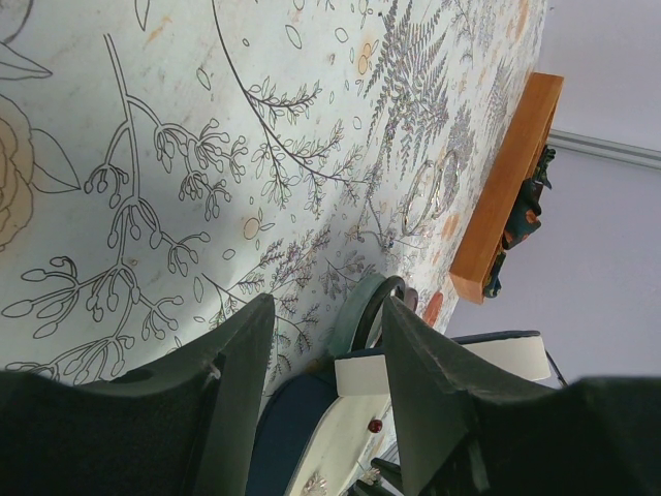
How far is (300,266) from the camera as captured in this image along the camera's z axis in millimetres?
199

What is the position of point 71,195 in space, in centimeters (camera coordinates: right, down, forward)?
(-6.1, -1.3, 9.3)

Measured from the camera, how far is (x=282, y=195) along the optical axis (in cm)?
16.6

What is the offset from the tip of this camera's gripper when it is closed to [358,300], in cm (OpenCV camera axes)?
(2.1, 1.2, 11.7)

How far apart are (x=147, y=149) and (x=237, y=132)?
0.109ft

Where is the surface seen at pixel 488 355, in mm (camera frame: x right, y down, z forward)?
(79, 52, 204)

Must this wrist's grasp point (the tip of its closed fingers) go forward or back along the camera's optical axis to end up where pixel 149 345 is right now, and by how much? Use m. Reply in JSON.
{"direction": "back", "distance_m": 0.019}

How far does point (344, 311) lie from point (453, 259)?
381 millimetres

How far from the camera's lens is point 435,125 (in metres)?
0.30

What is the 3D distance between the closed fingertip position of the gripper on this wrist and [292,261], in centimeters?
4.7

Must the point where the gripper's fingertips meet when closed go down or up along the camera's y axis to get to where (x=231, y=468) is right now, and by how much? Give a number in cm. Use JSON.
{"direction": "down", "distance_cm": 3.1}

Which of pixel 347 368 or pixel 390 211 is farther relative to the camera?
pixel 390 211

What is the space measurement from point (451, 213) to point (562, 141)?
0.59 meters

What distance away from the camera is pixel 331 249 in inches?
8.78

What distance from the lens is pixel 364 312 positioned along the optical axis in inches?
10.40

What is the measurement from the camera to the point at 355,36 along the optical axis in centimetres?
17.0

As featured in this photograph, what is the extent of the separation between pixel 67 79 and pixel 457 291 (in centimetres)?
74.1

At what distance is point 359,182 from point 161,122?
0.13 meters

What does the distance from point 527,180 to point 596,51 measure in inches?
9.67

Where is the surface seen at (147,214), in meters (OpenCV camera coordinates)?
(-0.052, -0.011, 0.112)

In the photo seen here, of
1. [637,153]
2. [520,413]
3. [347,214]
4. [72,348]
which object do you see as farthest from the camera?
[637,153]

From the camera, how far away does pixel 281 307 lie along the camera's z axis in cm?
19.8

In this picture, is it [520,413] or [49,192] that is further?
[49,192]

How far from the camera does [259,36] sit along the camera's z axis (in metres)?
0.12

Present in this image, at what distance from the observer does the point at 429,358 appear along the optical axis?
0.290 ft

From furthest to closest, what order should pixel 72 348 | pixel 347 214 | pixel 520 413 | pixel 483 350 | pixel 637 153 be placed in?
pixel 637 153 → pixel 347 214 → pixel 483 350 → pixel 72 348 → pixel 520 413
